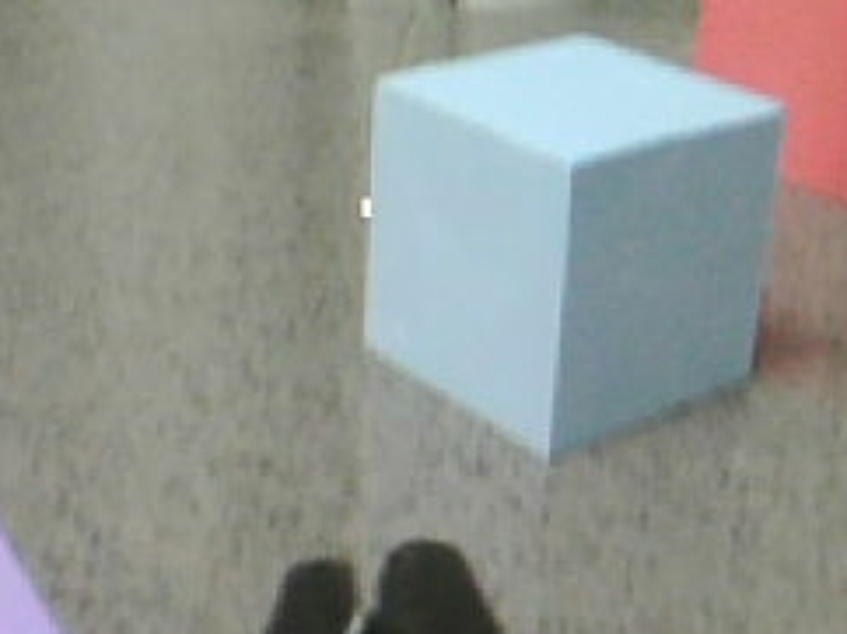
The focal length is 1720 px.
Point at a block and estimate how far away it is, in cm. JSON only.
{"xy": [572, 190], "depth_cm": 31.8}
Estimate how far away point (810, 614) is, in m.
0.291
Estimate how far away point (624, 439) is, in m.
0.347
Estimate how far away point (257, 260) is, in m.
0.419
